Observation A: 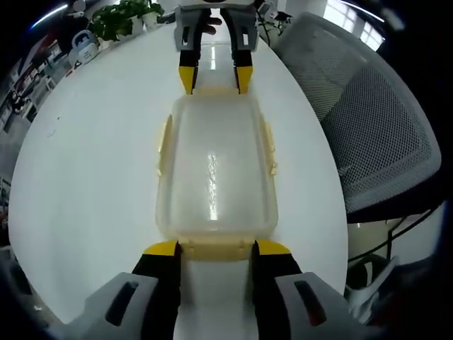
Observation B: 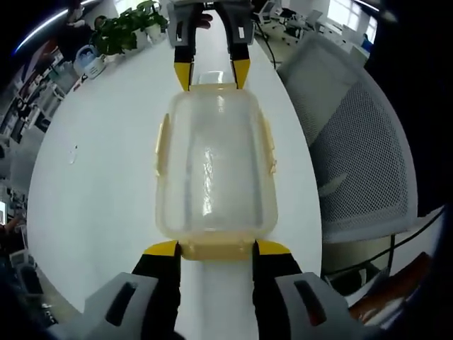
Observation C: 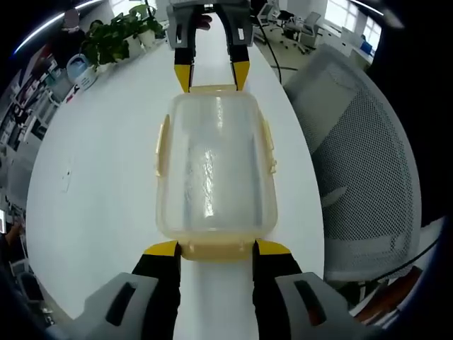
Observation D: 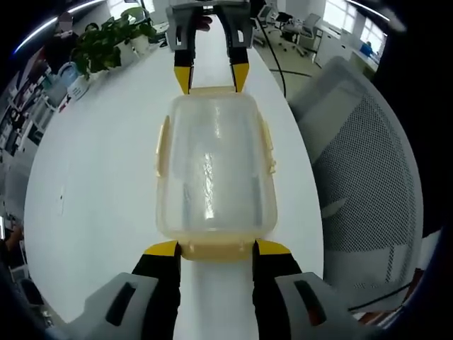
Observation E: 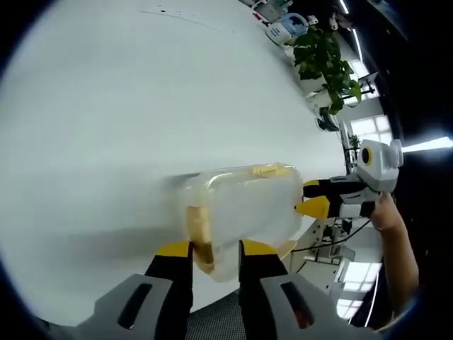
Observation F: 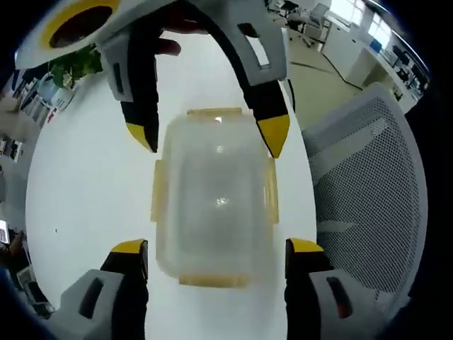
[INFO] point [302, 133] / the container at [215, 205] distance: 19cm.
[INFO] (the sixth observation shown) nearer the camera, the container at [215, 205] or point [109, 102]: The container at [215, 205].
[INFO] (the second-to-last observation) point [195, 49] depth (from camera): 21cm.
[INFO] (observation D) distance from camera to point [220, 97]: 19cm.
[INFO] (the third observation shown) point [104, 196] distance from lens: 23cm.
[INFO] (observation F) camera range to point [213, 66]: 29cm.
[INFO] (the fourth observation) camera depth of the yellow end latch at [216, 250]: 11cm.
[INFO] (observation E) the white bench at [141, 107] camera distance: 15cm.
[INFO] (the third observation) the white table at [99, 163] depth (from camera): 26cm.
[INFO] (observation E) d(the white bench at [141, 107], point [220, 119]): 12cm.
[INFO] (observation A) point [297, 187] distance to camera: 14cm.
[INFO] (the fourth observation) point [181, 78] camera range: 16cm.
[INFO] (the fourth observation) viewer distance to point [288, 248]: 18cm.
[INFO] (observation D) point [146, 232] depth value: 20cm.
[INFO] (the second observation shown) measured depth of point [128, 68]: 41cm.
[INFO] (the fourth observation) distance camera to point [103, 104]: 34cm.
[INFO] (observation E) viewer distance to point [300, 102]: 47cm.
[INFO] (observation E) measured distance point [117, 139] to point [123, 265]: 14cm.
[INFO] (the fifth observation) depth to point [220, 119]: 23cm.
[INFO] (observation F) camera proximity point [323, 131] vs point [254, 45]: Point [323, 131].
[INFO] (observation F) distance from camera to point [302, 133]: 24cm.
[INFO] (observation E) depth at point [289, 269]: 175cm.
